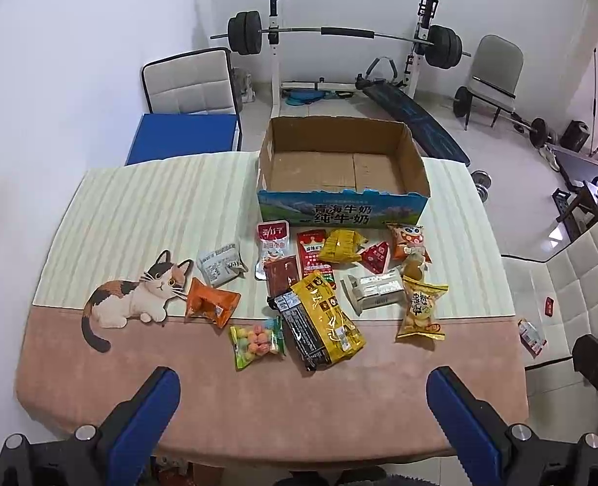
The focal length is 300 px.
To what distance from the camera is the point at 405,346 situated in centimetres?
49.9

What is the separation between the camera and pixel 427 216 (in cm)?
64.8

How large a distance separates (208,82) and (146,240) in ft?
2.777

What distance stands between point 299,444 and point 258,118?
2.100m

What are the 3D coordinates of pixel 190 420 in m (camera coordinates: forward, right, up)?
(0.433, -0.194, -0.305)

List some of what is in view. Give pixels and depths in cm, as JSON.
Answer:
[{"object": "empty cardboard milk box", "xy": [339, 164], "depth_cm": 72.4}, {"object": "black-and-yellow bag", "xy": [322, 327], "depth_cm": 48.7}, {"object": "yellow bun packet", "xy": [421, 310], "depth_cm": 48.7}, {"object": "orange packet", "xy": [212, 303], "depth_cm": 51.3}, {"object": "candy bag", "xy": [257, 341], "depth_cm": 49.2}, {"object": "white box", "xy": [376, 291], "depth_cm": 52.7}]

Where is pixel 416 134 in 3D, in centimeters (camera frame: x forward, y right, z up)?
(170.0, 72.5, 69.9)

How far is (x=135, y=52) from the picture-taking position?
0.936 meters

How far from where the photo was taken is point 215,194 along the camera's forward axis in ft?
2.244

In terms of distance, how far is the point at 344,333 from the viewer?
19.00 inches

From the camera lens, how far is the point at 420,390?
0.454 meters

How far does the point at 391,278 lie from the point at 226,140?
893 mm

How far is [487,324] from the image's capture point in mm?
511

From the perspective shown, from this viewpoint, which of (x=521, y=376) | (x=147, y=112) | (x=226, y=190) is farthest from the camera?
(x=147, y=112)

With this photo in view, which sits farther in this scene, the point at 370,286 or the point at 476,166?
the point at 476,166

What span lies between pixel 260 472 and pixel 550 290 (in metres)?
1.324

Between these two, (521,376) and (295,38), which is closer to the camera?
(521,376)

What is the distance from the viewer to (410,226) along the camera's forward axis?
605 millimetres
